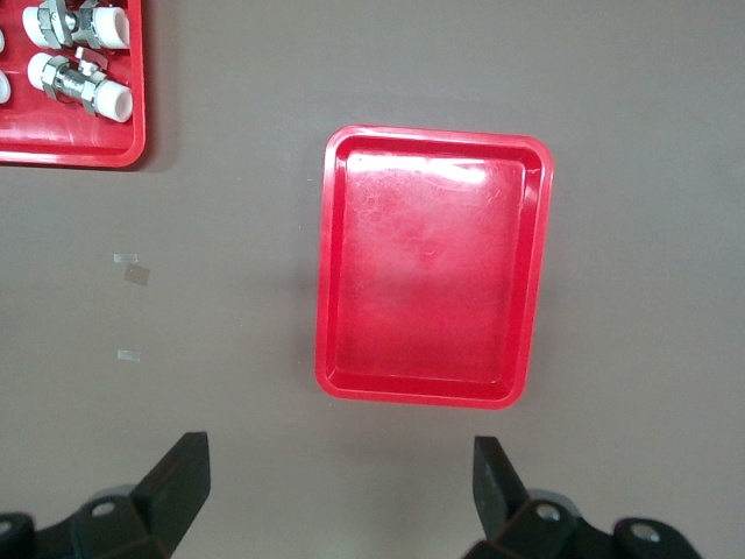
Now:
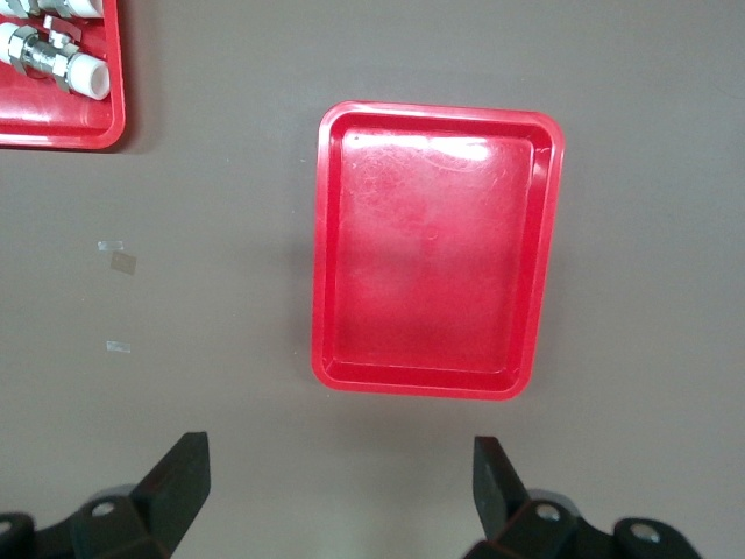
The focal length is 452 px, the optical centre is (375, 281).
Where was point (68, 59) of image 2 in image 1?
[95, 86]
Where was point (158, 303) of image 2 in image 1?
[169, 313]
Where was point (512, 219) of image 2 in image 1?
[506, 236]
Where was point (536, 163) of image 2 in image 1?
[527, 184]
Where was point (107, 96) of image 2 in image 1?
[129, 118]
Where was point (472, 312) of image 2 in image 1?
[468, 324]
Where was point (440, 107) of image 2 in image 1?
[438, 131]
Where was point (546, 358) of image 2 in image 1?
[540, 368]
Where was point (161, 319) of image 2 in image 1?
[171, 329]
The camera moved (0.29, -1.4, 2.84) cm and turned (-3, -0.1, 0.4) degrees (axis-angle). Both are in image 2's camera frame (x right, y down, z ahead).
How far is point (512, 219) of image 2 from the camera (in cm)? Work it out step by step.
Same point in image 1: (506, 236)
Lens distortion: small
With the camera's turn undone = (506, 236) rotated by (3, 0.1, -0.4) degrees = (507, 211)
Parallax in y = 211 - 219 = -8 px, too small to triangulate
Estimated depth ≈ 52.1 cm
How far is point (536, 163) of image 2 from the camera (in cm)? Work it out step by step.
Same point in image 1: (527, 184)
Lens distortion: small
With the camera's turn undone = (527, 184) rotated by (3, 0.1, -0.4) degrees = (529, 158)
Parallax in x = 529 - 536 = -7 px, too small to triangulate
Estimated depth ≈ 50.0 cm
